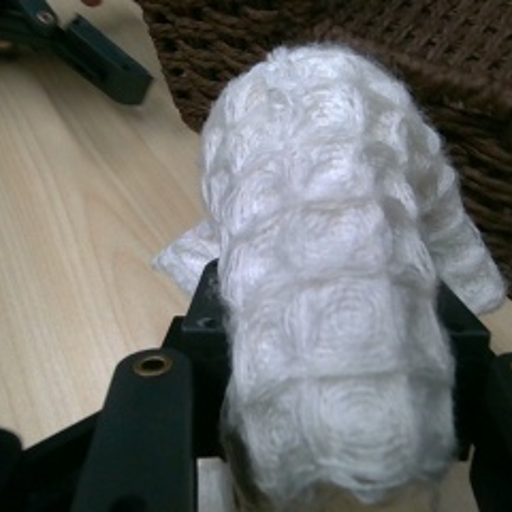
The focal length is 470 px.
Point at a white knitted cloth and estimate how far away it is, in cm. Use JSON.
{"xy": [336, 231], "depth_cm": 6.6}
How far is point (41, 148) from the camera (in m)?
0.234
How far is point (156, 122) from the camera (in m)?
0.235
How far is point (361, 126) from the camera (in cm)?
7.4
